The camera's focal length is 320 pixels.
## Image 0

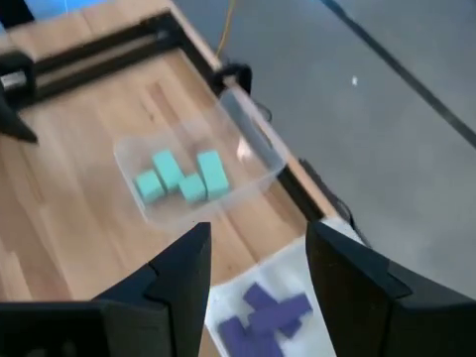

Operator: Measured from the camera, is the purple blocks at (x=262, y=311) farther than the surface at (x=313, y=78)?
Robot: No
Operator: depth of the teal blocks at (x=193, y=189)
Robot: 43.3 cm
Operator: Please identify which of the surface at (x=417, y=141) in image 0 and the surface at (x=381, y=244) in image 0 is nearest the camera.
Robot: The surface at (x=381, y=244) in image 0
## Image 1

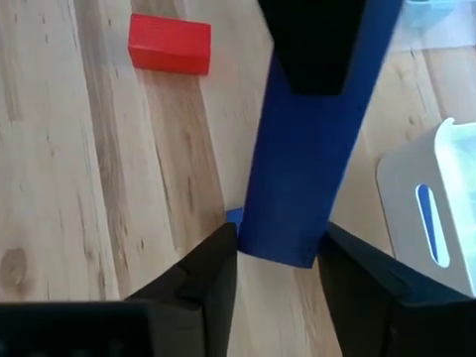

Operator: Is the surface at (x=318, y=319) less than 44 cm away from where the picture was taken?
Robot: Yes
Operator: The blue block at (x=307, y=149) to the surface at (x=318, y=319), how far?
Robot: 21.1 cm
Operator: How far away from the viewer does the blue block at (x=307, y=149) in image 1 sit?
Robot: 8.5 cm
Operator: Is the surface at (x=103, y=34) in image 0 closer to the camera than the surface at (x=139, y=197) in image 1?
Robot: No
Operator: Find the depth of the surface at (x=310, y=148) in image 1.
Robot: 8.5 cm
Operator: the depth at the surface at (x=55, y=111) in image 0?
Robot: 50.7 cm
